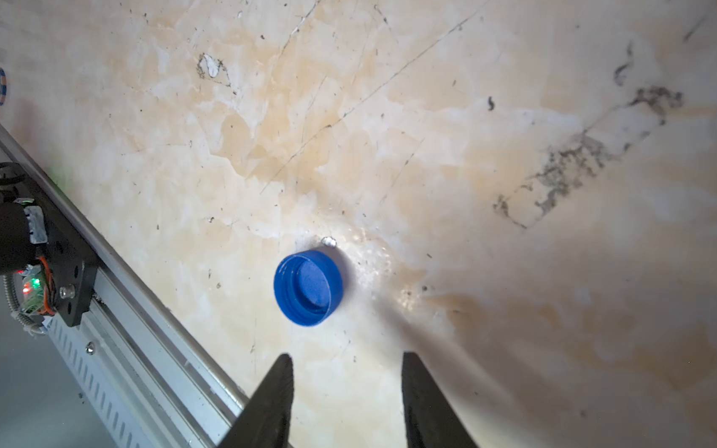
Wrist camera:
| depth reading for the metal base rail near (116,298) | 8.9 inches. |
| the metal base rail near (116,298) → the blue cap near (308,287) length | 7.6 inches. |
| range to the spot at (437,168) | 4.6 inches. |
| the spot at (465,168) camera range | 4.4 inches. |
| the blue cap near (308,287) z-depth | 5.6 inches. |
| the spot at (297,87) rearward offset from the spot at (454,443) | 3.1 inches. |
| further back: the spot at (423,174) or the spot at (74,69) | The spot at (74,69). |
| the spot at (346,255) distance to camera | 5.3 inches. |
